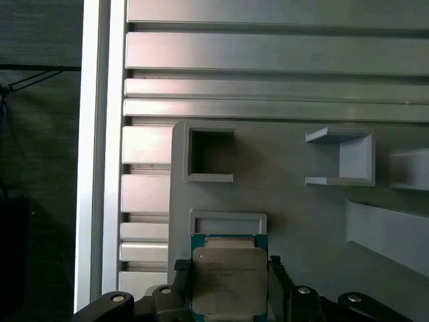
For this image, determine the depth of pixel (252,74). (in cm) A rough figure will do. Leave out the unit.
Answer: 22
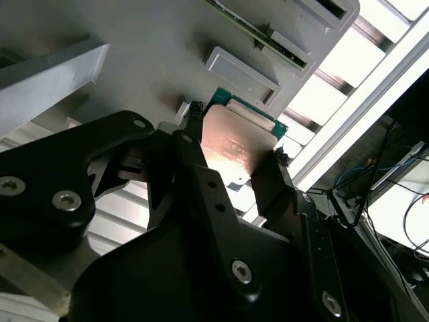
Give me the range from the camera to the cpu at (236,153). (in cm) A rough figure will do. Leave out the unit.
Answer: 15
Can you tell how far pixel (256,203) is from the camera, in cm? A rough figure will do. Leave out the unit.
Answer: 14
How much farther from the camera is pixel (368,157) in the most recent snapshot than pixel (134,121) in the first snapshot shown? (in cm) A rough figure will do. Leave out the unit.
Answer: 101
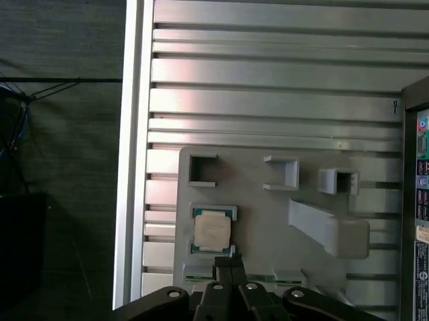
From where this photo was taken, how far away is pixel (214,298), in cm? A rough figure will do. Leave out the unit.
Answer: 10
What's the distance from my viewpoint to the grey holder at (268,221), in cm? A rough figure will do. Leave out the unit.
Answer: 33
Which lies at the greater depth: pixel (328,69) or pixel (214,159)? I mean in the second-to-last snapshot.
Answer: pixel (328,69)
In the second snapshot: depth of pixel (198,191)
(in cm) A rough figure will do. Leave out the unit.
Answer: 8
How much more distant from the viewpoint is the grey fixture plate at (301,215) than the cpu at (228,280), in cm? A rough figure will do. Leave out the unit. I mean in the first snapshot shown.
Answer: 6
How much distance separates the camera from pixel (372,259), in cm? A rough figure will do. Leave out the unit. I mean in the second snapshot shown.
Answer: 10
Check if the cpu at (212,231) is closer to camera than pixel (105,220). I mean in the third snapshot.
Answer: yes
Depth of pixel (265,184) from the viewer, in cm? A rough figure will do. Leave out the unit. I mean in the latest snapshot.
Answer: 33
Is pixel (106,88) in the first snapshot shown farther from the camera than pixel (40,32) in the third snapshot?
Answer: no
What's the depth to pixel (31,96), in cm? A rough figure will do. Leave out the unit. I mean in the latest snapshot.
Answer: 110
